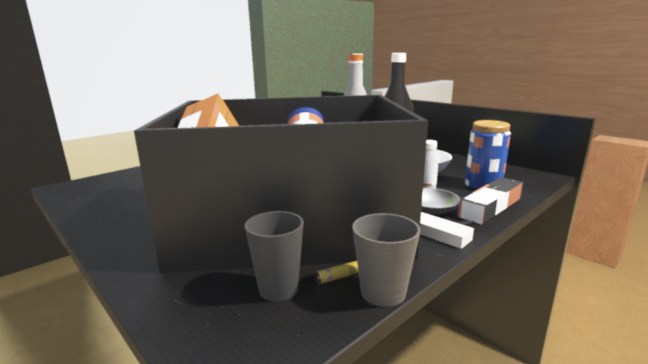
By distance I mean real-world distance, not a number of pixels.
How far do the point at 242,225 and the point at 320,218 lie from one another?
0.380ft

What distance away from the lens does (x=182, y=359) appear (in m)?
0.424

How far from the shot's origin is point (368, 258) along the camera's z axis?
481 millimetres

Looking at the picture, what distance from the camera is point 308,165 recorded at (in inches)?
21.64

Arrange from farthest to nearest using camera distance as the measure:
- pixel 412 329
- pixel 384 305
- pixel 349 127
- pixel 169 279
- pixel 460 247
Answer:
pixel 412 329 > pixel 460 247 > pixel 169 279 > pixel 349 127 > pixel 384 305

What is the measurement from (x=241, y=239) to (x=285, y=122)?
0.322 metres

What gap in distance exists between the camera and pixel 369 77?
93.15 inches

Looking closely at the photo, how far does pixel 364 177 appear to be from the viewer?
0.563 meters

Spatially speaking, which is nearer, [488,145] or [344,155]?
[344,155]

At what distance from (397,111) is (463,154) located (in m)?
0.594

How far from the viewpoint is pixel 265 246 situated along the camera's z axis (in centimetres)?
48.0

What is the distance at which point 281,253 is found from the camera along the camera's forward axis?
1.594ft

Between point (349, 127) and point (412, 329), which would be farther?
point (412, 329)

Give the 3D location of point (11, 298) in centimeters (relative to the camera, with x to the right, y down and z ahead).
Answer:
(-125.0, 46.6, 153.8)

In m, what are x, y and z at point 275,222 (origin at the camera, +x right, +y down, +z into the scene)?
(-0.068, 0.058, 0.546)

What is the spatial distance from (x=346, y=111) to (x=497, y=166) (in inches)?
14.06

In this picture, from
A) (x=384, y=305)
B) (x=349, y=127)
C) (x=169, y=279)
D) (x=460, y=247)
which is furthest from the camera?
(x=460, y=247)

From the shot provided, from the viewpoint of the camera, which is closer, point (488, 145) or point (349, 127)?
point (349, 127)

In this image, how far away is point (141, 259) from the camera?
24.60 inches

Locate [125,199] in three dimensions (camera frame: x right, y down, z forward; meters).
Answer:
(-0.451, 0.039, 0.876)

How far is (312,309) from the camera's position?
0.501m

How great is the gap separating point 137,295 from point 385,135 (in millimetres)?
411

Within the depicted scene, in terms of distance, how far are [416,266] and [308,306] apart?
0.189m
